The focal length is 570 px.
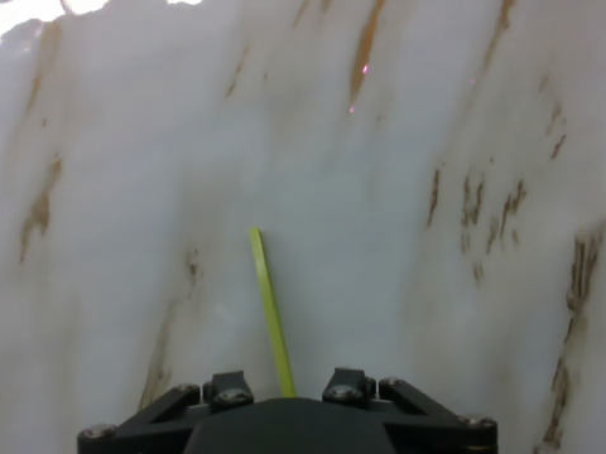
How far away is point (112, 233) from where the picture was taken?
0.934 ft

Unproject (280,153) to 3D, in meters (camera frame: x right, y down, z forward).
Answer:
(-0.011, -0.037, 0.284)

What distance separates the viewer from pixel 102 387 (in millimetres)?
281

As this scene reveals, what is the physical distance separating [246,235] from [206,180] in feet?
0.112

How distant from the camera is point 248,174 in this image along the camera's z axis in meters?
0.284

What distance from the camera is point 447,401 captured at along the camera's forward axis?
27.4 cm

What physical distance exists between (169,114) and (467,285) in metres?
0.170

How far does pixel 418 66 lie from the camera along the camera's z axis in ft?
0.930

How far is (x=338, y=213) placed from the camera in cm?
28.1

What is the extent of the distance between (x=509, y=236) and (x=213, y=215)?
0.144 metres

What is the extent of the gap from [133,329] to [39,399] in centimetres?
5.7

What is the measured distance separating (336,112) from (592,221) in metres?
0.134

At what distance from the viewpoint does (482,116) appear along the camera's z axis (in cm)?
28.0

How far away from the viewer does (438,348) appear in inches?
10.84

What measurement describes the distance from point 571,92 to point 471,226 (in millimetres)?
81

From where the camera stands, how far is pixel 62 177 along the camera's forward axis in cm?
28.7

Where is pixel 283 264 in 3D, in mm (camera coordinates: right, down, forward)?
(-10, 18, 281)

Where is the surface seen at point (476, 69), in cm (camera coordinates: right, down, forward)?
(8.6, -7.7, 28.2)
